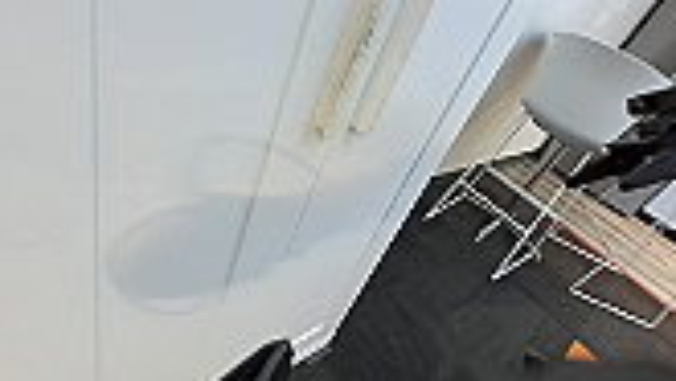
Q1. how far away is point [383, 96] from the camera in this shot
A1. Roughly 0.496 m.

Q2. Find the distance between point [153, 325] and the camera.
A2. About 0.572 m.

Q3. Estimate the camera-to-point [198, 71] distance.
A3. It's roughly 0.360 m from the lens.

